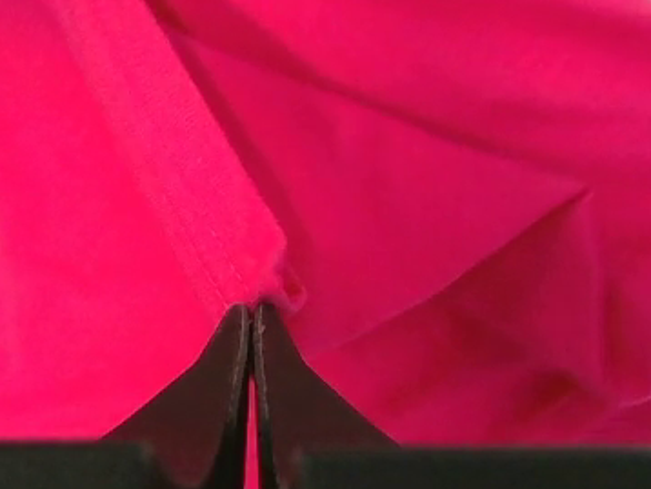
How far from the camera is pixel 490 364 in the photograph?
0.221m

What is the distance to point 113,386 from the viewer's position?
259mm

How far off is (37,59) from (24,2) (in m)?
0.022

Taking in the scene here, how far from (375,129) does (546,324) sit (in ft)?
0.246

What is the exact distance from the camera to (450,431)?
0.222m

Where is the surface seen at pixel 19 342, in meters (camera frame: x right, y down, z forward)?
(-0.119, 0.038, 0.268)

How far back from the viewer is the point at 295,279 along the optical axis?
156 mm

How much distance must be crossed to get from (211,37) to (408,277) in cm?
10.0

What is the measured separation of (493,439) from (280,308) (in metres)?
0.101

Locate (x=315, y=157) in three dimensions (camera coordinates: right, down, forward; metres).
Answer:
(-0.003, -0.027, 0.223)

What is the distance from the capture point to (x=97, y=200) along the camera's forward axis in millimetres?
256

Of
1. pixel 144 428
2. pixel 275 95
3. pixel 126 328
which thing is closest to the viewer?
pixel 144 428

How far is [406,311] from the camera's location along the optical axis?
0.224 meters

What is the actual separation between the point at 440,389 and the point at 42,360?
0.149 metres

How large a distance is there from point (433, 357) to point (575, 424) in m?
0.044

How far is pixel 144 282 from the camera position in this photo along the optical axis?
0.253 meters

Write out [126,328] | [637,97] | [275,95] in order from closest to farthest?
[637,97]
[275,95]
[126,328]

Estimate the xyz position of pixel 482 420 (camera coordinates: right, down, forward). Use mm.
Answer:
(47, 53, 221)

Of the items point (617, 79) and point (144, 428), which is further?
point (617, 79)

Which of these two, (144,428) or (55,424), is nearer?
(144,428)

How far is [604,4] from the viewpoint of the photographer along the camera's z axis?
0.658 ft

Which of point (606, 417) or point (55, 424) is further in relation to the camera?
point (55, 424)

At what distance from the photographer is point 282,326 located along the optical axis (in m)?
0.130
